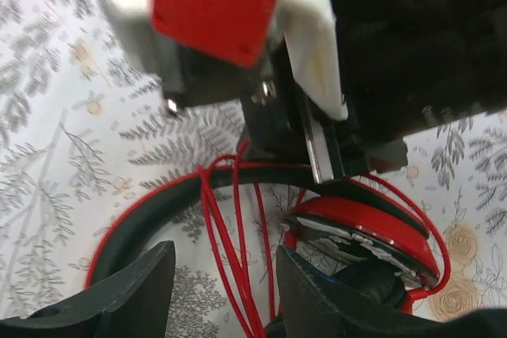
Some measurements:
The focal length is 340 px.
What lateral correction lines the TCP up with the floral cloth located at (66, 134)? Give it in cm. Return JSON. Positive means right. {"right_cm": -11}
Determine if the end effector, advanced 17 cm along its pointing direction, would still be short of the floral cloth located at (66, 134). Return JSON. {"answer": false}
